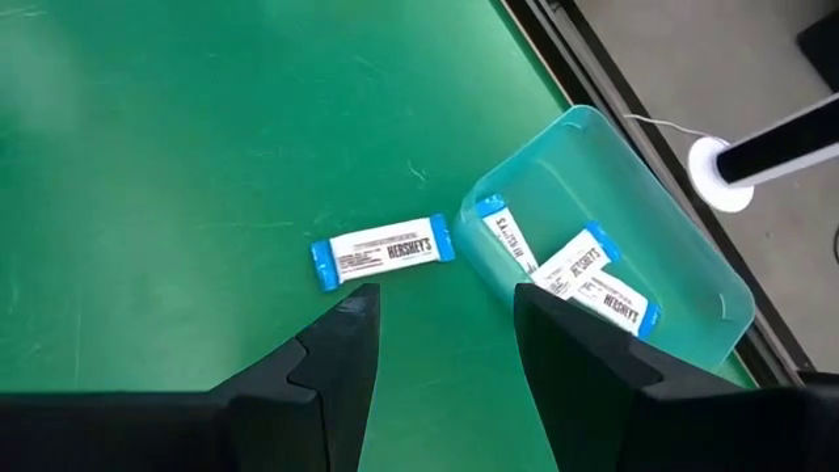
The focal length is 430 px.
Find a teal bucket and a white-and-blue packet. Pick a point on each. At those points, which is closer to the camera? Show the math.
Teal bucket: at (616, 236), depth ≈ 33.8 cm
White-and-blue packet: at (383, 251), depth ≈ 28.4 cm
Depths: 28.4 < 33.8
Answer: white-and-blue packet
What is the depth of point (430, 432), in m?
0.271
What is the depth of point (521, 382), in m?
0.295
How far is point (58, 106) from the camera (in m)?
0.264
